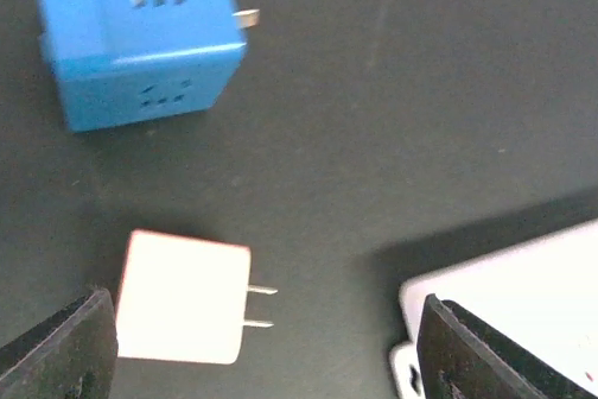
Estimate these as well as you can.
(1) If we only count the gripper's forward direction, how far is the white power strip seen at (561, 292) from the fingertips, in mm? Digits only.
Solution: 94
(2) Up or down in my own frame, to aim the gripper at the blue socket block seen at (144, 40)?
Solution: up
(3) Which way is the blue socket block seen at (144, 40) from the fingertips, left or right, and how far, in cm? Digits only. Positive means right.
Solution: -3.8
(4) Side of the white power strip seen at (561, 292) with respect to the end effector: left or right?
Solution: right
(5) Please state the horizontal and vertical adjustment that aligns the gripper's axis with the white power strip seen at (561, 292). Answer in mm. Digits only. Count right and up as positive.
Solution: (133, -73)
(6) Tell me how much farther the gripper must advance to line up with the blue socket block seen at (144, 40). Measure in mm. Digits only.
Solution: 70
